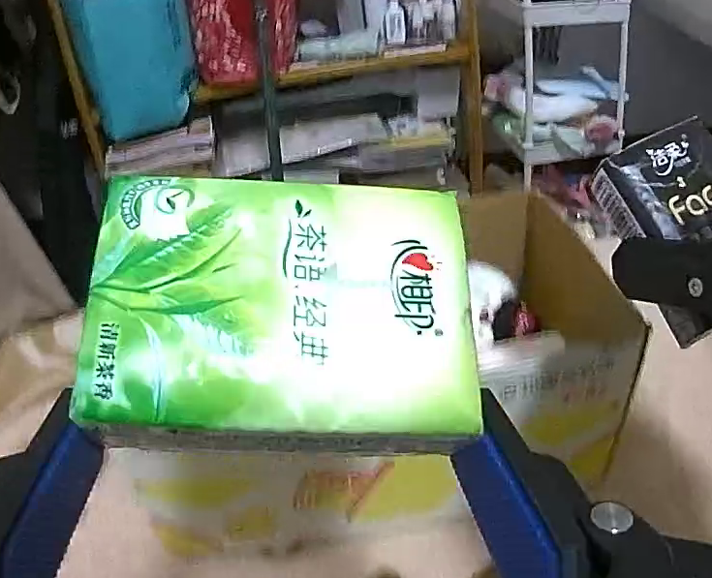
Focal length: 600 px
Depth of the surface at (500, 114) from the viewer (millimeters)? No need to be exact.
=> 1005mm
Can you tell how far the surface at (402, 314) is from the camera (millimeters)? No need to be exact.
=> 107mm
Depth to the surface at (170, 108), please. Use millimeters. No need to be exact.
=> 902mm
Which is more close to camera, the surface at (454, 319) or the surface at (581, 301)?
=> the surface at (454, 319)
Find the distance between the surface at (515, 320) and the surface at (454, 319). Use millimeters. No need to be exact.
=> 210mm
